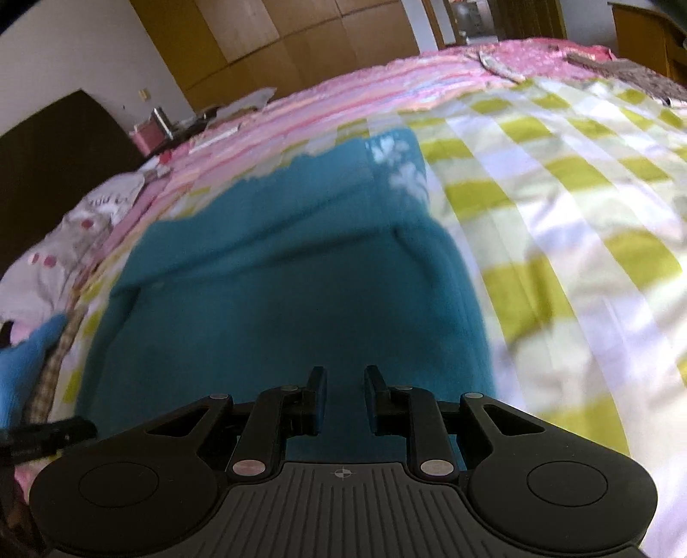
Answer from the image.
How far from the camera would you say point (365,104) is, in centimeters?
58.8
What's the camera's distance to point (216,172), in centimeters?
66.7
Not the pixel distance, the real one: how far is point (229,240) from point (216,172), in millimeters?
463
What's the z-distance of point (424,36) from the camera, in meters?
1.686
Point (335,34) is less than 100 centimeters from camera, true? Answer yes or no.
No.
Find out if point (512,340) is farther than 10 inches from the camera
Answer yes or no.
No.
